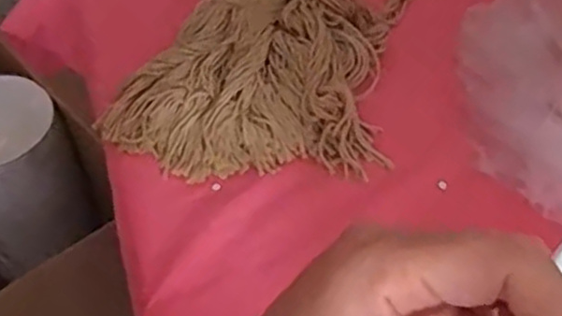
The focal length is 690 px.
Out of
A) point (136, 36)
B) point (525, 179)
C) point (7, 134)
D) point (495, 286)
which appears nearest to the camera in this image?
point (495, 286)

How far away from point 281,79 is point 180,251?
0.134m

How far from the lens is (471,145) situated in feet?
1.478

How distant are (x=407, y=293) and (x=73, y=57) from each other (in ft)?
1.807

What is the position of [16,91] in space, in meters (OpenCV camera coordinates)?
(-0.358, -0.091, 0.925)

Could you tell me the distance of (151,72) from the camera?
1.564 ft

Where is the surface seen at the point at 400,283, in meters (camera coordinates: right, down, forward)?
(0.032, 0.033, 0.189)

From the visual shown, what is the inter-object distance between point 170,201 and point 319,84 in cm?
12.3

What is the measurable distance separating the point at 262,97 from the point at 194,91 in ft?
0.163

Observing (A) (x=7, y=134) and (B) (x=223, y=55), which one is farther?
(A) (x=7, y=134)

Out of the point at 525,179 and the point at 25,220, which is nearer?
the point at 525,179

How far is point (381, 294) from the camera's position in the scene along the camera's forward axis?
0.189 metres

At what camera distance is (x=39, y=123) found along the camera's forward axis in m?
0.899

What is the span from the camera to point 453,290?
7.36 inches

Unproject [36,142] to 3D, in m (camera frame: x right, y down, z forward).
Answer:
(-0.321, -0.020, 0.899)

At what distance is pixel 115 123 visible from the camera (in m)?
0.466

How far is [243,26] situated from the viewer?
1.580 ft

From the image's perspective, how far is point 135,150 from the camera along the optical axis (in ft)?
1.525

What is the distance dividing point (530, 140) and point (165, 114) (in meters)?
0.234

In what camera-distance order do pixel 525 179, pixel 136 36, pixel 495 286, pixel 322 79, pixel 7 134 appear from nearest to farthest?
pixel 495 286 < pixel 525 179 < pixel 322 79 < pixel 136 36 < pixel 7 134

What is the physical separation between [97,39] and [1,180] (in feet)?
1.079

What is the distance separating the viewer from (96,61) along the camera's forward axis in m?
0.669

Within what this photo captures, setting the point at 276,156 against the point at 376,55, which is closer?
the point at 276,156
